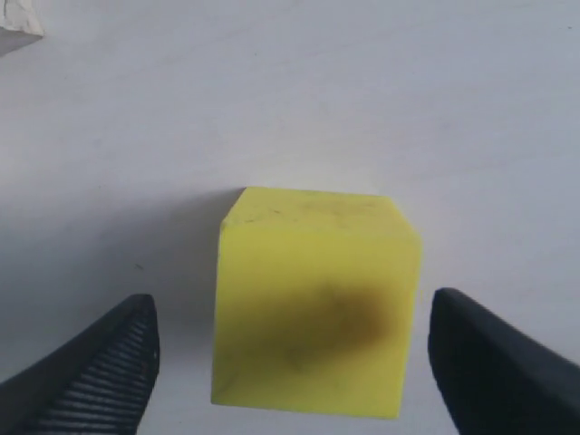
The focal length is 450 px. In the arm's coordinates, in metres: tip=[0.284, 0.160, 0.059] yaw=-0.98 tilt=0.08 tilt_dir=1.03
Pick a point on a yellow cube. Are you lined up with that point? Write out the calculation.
Yellow cube: pixel (319, 266)
Where the gripper would land: (294, 298)
Offset right in the picture ≈ 0.007 m
Offset up in the picture ≈ 0.010 m
Picture right, in the arm's axes = (cos(yaw), sin(yaw)) = (cos(-0.98), sin(-0.98)) = (0.557, -0.830)
Picture up, in the arm's axes = (-sin(yaw), cos(yaw)) = (0.830, 0.557)
Move = offset right × picture right + offset up × picture up = 0.007 × (0.557, -0.830) + 0.010 × (0.830, 0.557) = (0.012, 0.000) m
New position = tip + move = (0.284, 0.160) + (0.012, 0.000) = (0.296, 0.160) m
Length of the move = √(0.012² + 0.000²) = 0.012 m
Lined up (within 0.02 m)? 0.012 < 0.02, so yes
